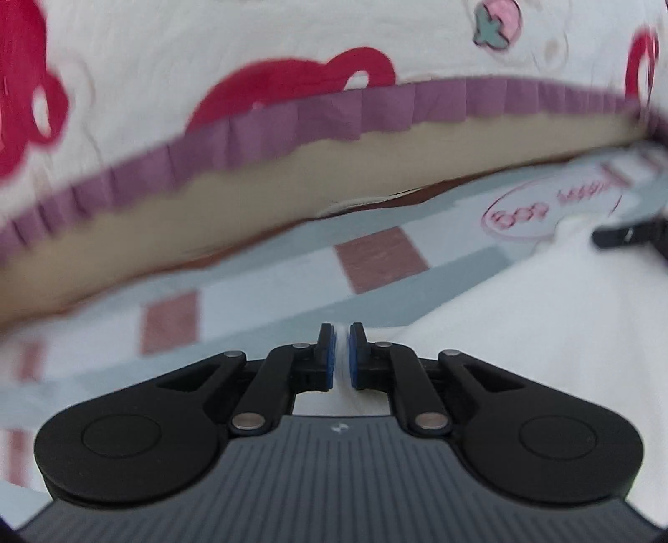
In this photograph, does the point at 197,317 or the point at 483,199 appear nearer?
the point at 197,317

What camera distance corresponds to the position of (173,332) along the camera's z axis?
0.783ft

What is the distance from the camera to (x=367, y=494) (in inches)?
1.67

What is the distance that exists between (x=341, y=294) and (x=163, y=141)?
0.216 meters

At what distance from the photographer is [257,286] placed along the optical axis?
0.886 feet

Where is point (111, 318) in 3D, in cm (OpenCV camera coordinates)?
(-23.1, 6.3, 25.1)

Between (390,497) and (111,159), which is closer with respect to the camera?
(390,497)

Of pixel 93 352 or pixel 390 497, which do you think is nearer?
pixel 390 497

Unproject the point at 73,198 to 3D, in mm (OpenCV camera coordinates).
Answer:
(-289, -65, 243)

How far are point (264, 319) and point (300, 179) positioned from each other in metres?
0.146

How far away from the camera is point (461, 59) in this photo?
246 millimetres

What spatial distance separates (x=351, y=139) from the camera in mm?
287

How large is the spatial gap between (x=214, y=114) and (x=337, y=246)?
0.560 feet

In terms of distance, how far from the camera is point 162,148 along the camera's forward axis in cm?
24.4

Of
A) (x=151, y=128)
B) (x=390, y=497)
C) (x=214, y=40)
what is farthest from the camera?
(x=151, y=128)

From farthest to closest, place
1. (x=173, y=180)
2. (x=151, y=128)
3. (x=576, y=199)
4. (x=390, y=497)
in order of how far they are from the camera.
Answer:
1. (x=576, y=199)
2. (x=173, y=180)
3. (x=151, y=128)
4. (x=390, y=497)

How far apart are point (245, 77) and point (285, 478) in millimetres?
273

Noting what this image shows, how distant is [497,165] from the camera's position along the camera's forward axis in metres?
0.348

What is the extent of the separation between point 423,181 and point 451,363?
29.1 cm

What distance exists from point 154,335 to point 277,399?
22.8cm

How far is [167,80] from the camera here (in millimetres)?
205

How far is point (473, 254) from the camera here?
0.907 feet

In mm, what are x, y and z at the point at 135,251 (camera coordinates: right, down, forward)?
(-239, -8, 310)
